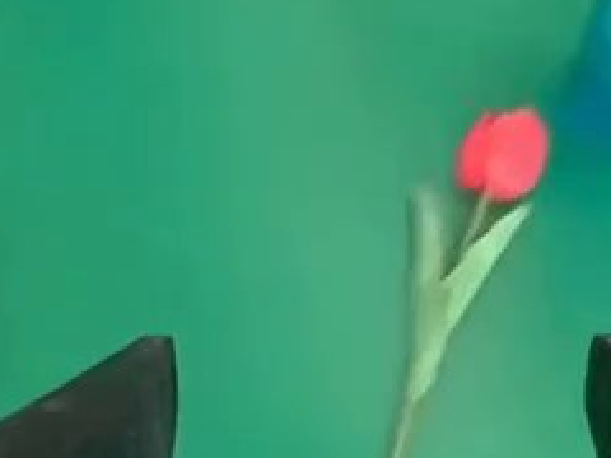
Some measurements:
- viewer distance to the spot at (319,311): 15.8 inches
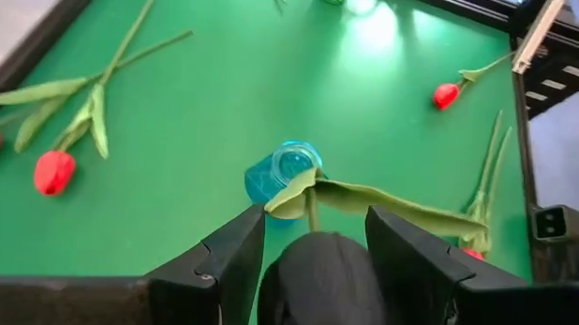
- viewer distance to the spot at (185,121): 15.9 inches
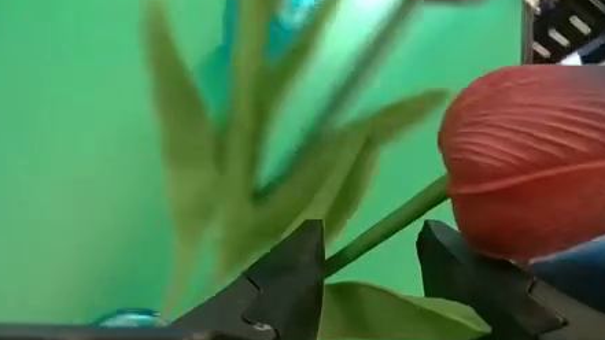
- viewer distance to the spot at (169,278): 12.7 inches
